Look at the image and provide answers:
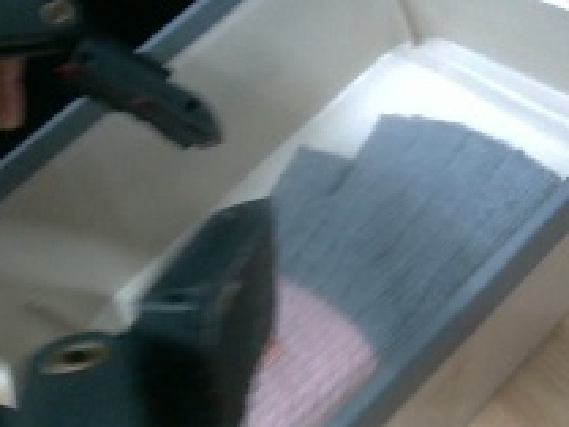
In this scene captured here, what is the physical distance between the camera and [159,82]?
0.521 ft

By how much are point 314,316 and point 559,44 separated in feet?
0.510

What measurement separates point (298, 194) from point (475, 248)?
8.7cm

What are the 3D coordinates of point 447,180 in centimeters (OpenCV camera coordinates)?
(6.7, -1.3, 23.6)

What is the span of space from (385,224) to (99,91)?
127mm

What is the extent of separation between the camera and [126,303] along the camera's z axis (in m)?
0.310

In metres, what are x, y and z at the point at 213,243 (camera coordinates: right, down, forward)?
(-0.010, 0.005, 0.093)

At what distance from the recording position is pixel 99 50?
0.152 meters

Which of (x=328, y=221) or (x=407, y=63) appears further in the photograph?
(x=407, y=63)

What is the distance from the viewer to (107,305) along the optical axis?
312 millimetres

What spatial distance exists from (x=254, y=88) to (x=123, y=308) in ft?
0.416

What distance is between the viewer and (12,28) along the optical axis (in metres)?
0.143

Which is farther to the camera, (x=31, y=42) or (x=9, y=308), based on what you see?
(x=9, y=308)

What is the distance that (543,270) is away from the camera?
161 mm

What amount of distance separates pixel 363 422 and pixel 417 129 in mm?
159

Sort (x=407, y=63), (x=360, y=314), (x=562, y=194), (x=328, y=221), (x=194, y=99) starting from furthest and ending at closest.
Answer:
(x=407, y=63) > (x=328, y=221) > (x=360, y=314) > (x=194, y=99) > (x=562, y=194)

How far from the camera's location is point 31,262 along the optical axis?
0.924ft

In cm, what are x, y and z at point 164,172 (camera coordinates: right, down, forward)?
(-5.6, -2.0, 29.8)

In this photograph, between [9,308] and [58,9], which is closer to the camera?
[58,9]

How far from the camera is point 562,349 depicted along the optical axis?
201 mm

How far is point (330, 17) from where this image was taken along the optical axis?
0.303 metres

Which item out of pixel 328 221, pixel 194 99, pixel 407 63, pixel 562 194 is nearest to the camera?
pixel 562 194

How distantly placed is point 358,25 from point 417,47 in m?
0.036
